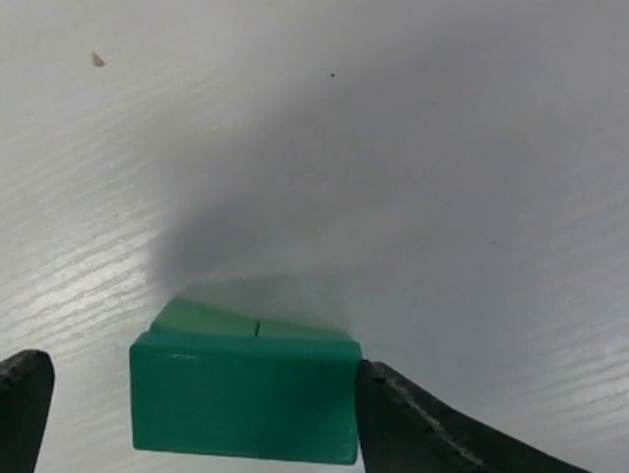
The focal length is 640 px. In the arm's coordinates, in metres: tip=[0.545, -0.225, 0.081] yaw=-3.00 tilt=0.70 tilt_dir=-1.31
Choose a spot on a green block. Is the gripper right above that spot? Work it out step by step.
Green block: at (227, 383)
Spot straight below the gripper: (205, 357)
Offset right in the image ≈ 0.005 m
Offset up in the image ≈ -0.006 m
Image right, in the arm's axes = (cos(yaw), sin(yaw)) = (cos(-3.00), sin(-3.00)) = (-0.990, -0.141)
Image up, in the arm's axes = (-sin(yaw), cos(yaw)) = (0.141, -0.990)
Move = offset right × image right + offset up × image up = 0.005 × (-0.990, -0.141) + (-0.006) × (0.141, -0.990) = (-0.006, 0.005) m
Target = tip + move = (0.545, -0.225) + (-0.006, 0.005) = (0.539, -0.220) m
Length of the move = √((-0.006)² + 0.005²) = 0.008 m
Lined up (within 0.02 m)? 0.008 < 0.02, so yes
